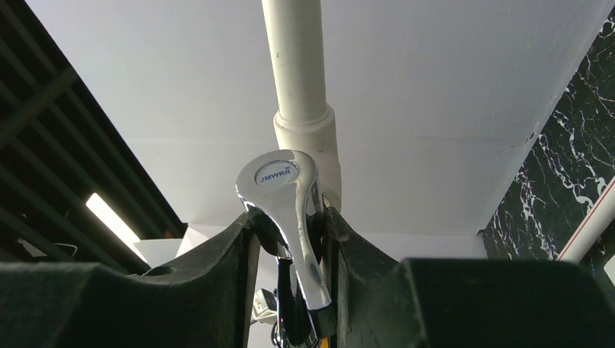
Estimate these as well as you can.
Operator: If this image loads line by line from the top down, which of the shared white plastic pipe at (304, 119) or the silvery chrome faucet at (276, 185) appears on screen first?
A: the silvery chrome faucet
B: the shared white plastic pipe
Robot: B
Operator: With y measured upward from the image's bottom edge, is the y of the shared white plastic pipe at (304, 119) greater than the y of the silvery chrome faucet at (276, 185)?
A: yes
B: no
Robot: A
